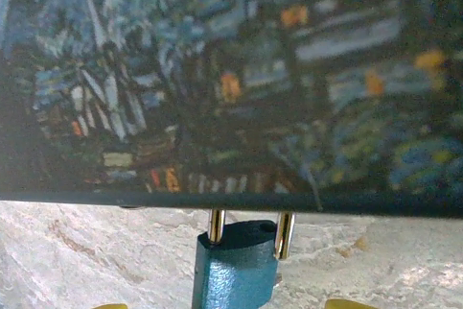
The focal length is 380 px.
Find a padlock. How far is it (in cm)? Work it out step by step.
Position in the image: (235, 273)
Endpoints: (195, 268), (275, 274)
Size in the image = sqrt((275 - 195)**2 + (274 - 268)**2) = 80 px
Real size ~ 2.2 cm
Distance from the camera = focal length * real size / size in the image = 380 * 2.2 / 80 = 10.5 cm
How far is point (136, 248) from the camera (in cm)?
21.9
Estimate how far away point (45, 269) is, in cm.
34.7
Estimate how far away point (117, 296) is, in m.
0.259
